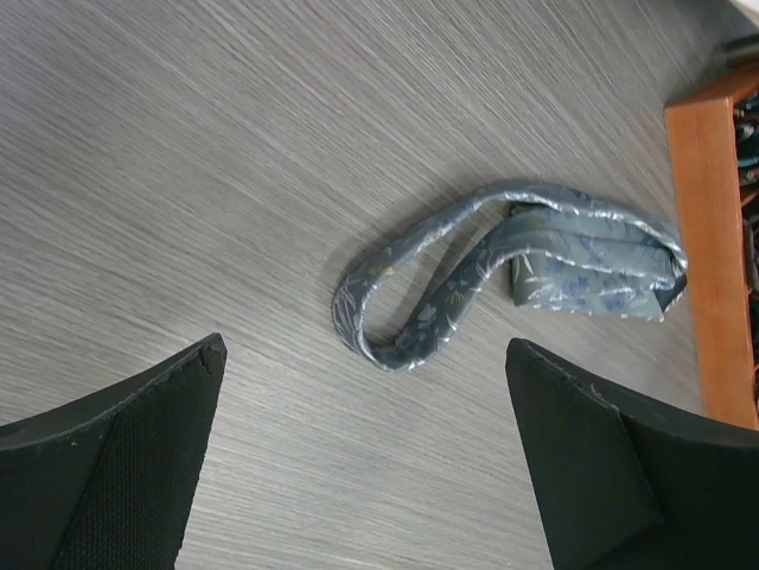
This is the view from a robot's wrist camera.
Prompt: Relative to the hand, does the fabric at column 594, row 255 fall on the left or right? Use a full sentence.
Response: In the photo, the fabric at column 594, row 255 is found to the right of the gripper.

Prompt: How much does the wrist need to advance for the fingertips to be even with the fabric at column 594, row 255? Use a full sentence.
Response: The approach-axis offset between the TCP and the fabric at column 594, row 255 is 6 inches.

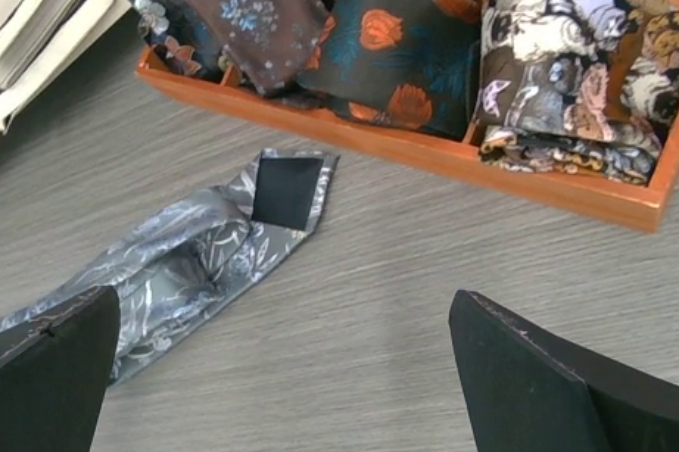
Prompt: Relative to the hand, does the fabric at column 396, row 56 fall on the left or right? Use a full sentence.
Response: In the photo, the fabric at column 396, row 56 is found to the right of the gripper.

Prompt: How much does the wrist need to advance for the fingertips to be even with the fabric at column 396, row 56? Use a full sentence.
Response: The approach-axis offset between the TCP and the fabric at column 396, row 56 is 6 inches.

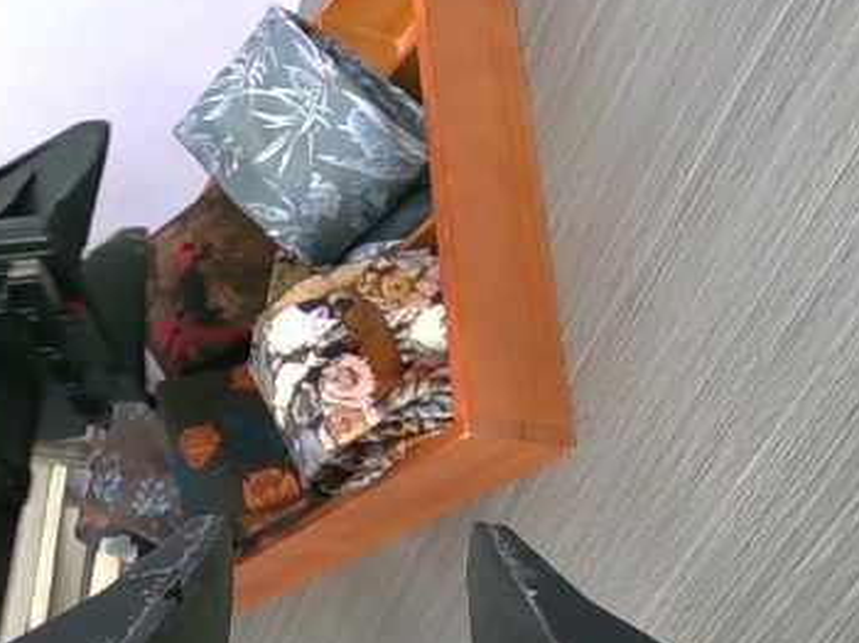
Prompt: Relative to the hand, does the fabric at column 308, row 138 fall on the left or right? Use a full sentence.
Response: In the photo, the fabric at column 308, row 138 is found to the left of the gripper.

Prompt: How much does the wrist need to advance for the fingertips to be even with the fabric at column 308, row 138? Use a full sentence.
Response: The approach-axis offset between the TCP and the fabric at column 308, row 138 is 10 inches.

